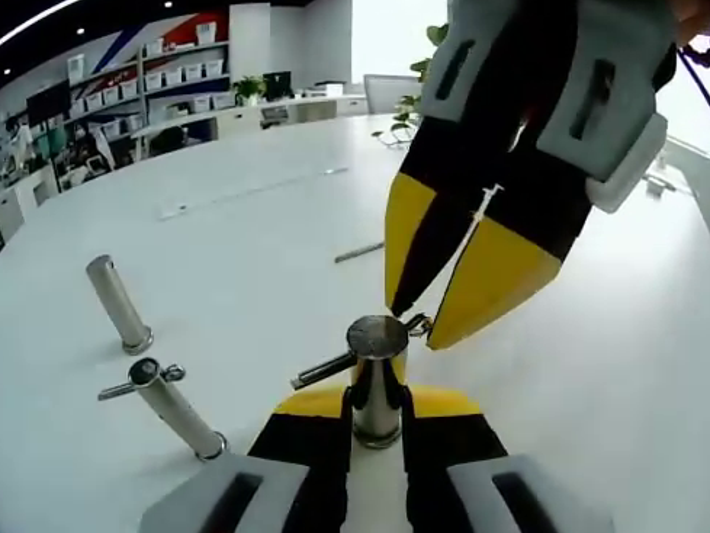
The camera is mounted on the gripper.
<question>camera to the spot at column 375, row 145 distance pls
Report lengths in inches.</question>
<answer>24.2in</answer>
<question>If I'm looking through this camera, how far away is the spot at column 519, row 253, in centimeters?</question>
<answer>7.0cm</answer>
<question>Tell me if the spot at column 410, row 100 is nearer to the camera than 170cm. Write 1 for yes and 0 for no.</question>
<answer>1</answer>
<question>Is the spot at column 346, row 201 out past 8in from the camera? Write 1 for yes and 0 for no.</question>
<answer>1</answer>
